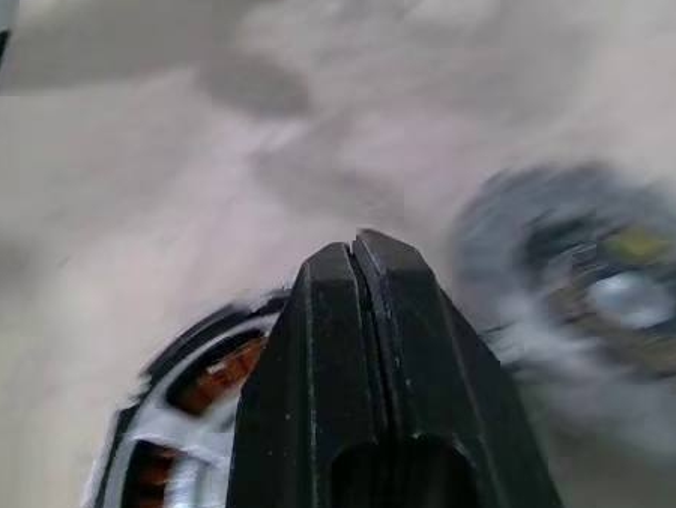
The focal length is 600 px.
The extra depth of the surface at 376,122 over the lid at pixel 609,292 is 6.8 cm.
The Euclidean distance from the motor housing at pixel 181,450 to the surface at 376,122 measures 13.2 cm.
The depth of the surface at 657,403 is 12.7 cm.
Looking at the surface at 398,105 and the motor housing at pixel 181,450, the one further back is the surface at 398,105.
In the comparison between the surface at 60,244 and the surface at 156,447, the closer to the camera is the surface at 156,447.
